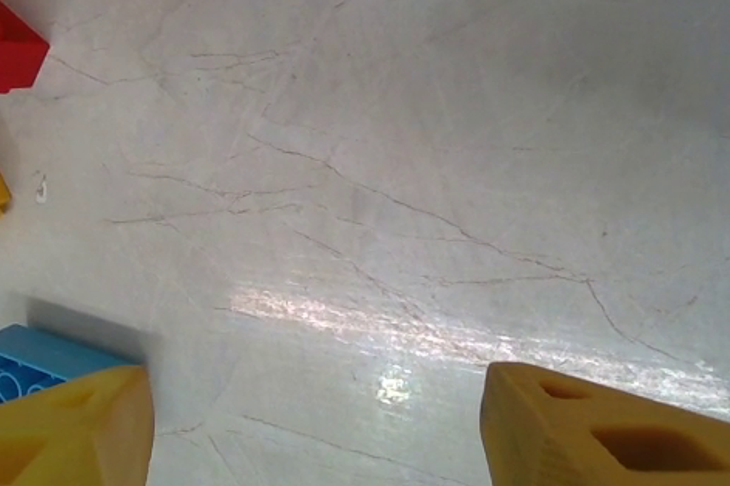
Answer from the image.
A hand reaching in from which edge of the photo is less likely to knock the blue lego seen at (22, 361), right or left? right
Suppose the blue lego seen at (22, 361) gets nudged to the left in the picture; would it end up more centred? no
